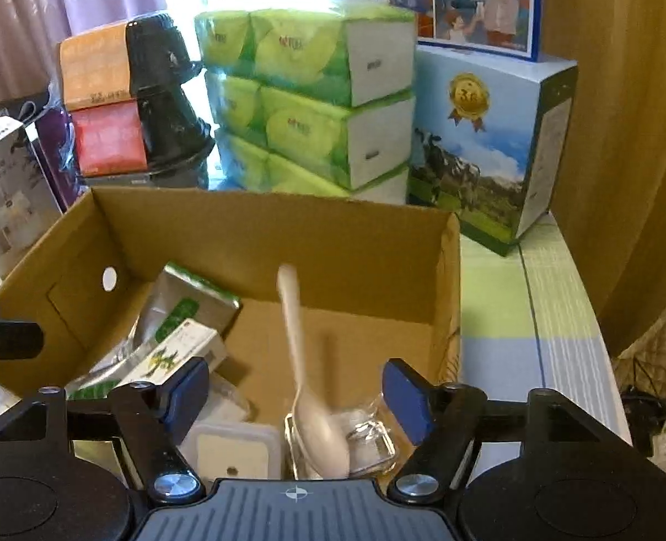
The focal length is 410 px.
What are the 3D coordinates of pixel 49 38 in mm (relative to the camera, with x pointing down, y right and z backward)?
(-854, -1009, -1058)

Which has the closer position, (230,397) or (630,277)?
(230,397)

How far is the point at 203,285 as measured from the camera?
0.386 metres

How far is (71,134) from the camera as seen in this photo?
437 millimetres

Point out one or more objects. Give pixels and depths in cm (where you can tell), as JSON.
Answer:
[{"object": "box", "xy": [274, 228], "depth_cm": 33.2}, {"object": "foil pouch", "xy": [181, 304], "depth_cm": 35.8}, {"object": "white plastic spoon", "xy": [313, 403]}, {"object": "clear plastic container", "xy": [363, 442]}, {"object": "carton", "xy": [181, 353]}, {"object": "cow", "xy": [457, 172], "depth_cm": 42.0}]

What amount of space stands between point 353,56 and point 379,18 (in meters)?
0.043

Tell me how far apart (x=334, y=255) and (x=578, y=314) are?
0.261 metres

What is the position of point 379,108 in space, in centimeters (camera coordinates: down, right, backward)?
(-14.5, 4.4, -34.9)

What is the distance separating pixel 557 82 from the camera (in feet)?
1.055

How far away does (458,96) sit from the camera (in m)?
0.367

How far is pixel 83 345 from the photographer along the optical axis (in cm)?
35.1

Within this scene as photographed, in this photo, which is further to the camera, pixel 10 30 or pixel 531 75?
pixel 10 30

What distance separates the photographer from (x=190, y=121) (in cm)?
46.1

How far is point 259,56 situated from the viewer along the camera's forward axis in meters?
0.367

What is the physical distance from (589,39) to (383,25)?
32.6 cm

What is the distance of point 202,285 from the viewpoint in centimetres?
38.5

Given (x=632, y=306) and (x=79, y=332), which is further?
(x=632, y=306)

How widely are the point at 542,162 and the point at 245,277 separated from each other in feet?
1.062
